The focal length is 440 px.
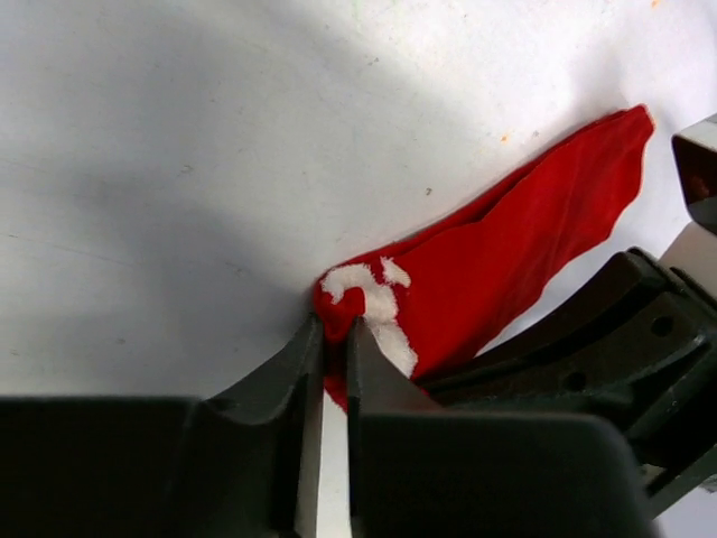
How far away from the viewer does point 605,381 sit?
0.147 m

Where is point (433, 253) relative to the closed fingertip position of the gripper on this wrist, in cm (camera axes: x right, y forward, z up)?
(3.5, 2.0, 2.5)

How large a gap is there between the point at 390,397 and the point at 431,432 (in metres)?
0.048

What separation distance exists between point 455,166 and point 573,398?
0.094 meters

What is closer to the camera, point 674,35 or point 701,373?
point 701,373

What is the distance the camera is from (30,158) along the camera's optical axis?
8.8 centimetres

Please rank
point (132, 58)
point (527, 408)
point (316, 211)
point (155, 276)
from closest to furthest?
point (132, 58), point (155, 276), point (316, 211), point (527, 408)

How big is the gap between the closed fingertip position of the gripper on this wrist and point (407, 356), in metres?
0.039

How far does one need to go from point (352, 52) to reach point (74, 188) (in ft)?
0.258

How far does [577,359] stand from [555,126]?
0.104m

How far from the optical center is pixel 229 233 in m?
0.121

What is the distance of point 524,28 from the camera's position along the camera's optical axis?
6.23 inches

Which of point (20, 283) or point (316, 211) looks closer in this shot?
point (20, 283)

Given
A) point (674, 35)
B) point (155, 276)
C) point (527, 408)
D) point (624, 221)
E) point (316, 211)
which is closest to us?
point (155, 276)

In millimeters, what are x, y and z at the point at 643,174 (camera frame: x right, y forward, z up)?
(185, 280, 63)

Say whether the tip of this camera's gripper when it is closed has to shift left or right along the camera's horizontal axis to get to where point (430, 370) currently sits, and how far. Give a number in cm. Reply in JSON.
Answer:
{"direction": "right", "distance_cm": 3.7}

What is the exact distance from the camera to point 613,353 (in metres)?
0.151

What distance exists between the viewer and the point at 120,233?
104 mm

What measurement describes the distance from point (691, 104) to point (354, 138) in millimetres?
269

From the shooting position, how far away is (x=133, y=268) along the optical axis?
11.0 centimetres

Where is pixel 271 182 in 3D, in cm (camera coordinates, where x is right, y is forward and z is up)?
(-2.4, 12.3, 2.5)

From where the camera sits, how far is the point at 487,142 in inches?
6.79

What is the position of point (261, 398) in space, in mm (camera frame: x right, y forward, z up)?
(-17, 78, -23)

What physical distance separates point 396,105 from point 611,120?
0.139 meters

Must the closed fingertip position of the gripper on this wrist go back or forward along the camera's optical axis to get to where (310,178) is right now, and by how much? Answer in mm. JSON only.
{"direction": "back", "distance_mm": 19}

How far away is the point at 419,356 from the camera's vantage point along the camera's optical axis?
181 mm

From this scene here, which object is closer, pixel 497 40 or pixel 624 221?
pixel 497 40
